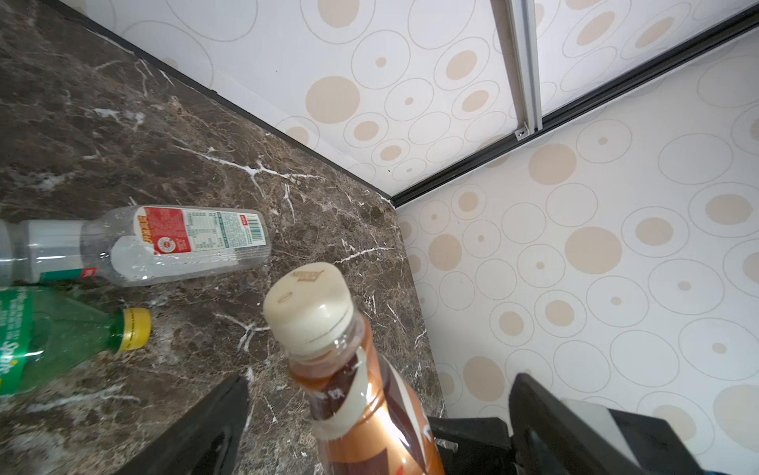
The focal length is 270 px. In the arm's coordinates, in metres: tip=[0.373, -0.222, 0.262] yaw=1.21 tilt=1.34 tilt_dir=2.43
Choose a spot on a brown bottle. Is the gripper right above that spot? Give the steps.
Brown bottle: at (372, 432)
Spot straight below the gripper: (345, 393)
Error right in the picture ~ 0.022 m
Error up in the picture ~ -0.010 m
Picture right, in the arm's axes = (cos(yaw), sin(yaw)) = (cos(1.21), sin(1.21)) = (0.353, 0.936)
Picture up, in the arm's axes = (-sin(yaw), cos(yaw)) = (-0.936, 0.353)
Move = error right * picture right + error up * picture up = 0.022 * (0.353, 0.936) + (-0.010) * (-0.936, 0.353) = (0.017, 0.017) m
Goal = tip + move = (0.373, -0.222) + (0.017, 0.017) = (0.390, -0.205) m
Distance to move = sqrt(0.017**2 + 0.017**2) = 0.024 m
Lined up (within 0.02 m)? 0.024 >= 0.02, so no
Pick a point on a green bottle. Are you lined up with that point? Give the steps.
Green bottle: at (72, 339)
Spot straight below the gripper: (345, 393)
Error right in the picture ~ -0.058 m
Error up in the picture ~ 0.042 m
Picture right, in the arm's axes = (cos(yaw), sin(yaw)) = (cos(1.21), sin(1.21)) = (0.353, 0.936)
Picture up, in the arm's axes = (-sin(yaw), cos(yaw)) = (-0.936, 0.353)
Move = error right * picture right + error up * picture up = -0.058 * (0.353, 0.936) + 0.042 * (-0.936, 0.353) = (-0.060, -0.039) m
Goal = tip + move = (0.373, -0.222) + (-0.060, -0.039) = (0.313, -0.261) m
Distance to move = sqrt((-0.060)**2 + (-0.039)**2) = 0.072 m
Lined up (within 0.02 m)? 0.072 >= 0.02, so no
